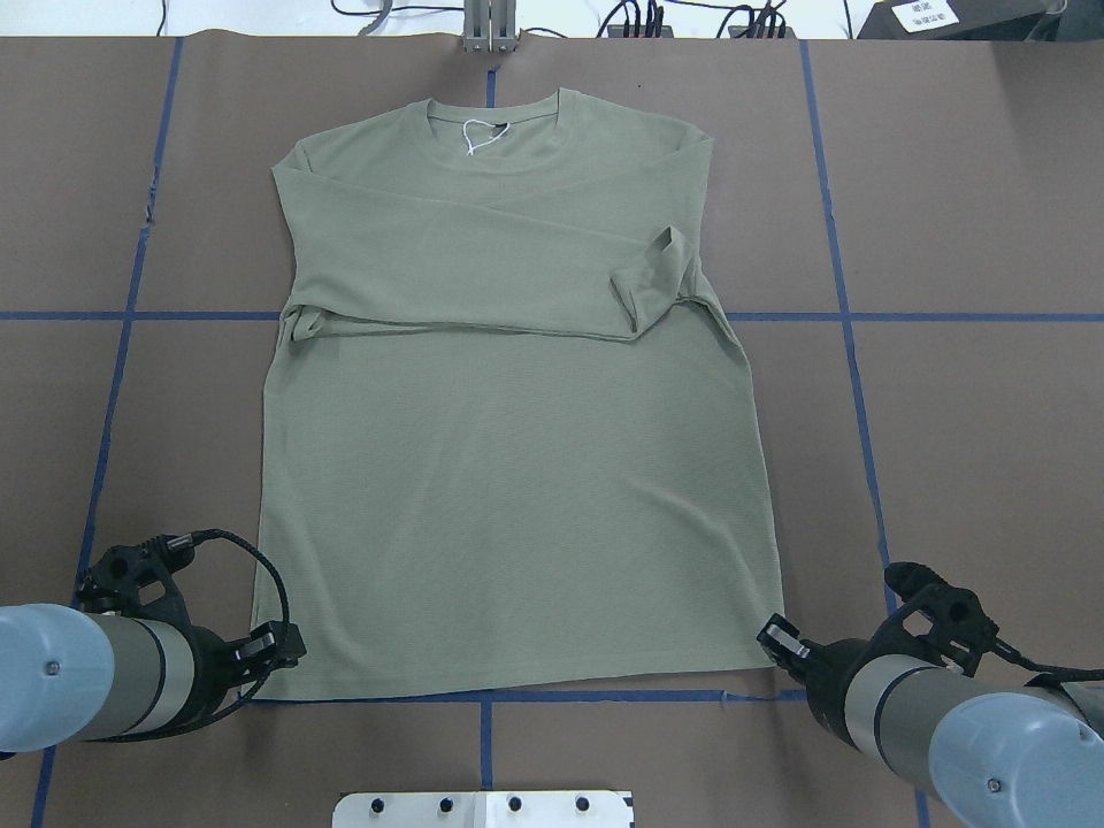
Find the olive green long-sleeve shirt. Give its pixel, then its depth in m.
(561, 474), 0.835 m
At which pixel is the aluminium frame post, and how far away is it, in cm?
(489, 25), 98.9 cm
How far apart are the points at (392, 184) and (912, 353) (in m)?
0.624
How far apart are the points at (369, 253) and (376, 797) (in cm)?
56.3
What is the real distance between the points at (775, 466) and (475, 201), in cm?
45.1
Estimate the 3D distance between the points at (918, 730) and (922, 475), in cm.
43.7
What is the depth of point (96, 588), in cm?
58.6
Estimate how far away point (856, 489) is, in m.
0.832
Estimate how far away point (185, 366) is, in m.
0.872
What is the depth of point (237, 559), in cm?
80.1
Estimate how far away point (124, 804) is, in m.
0.720
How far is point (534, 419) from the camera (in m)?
0.858
